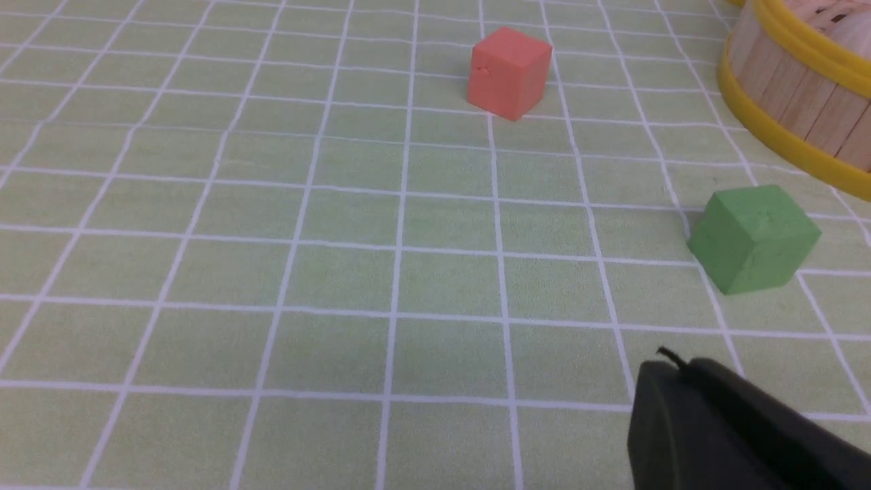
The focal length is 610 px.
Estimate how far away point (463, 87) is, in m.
0.389
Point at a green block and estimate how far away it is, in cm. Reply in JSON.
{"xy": [754, 239], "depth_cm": 26.1}
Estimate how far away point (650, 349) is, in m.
0.257
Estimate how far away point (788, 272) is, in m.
0.282
